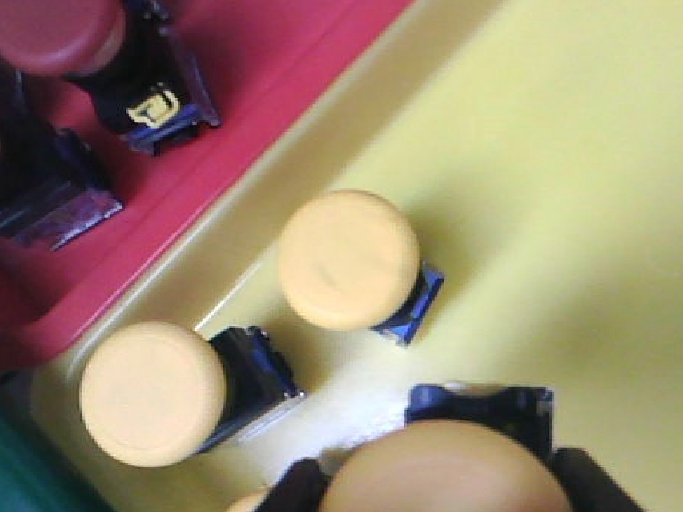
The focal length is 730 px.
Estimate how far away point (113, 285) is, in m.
0.24
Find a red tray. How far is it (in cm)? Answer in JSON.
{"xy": [273, 36], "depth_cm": 28.0}
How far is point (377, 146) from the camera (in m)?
0.27
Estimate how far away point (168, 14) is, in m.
0.29
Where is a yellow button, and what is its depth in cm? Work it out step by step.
Position in the image: (155, 380)
Edge pixels: (128, 463), (174, 325)
Apparent span = √((174 - 128)² + (463 - 325)²) = 145 px
Real span ≈ 3.7 cm
Distance = focal length · real span / apparent span = 730 · 3.7 / 145 = 18.6 cm
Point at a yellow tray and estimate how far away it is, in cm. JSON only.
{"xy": [649, 169], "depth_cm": 26.1}
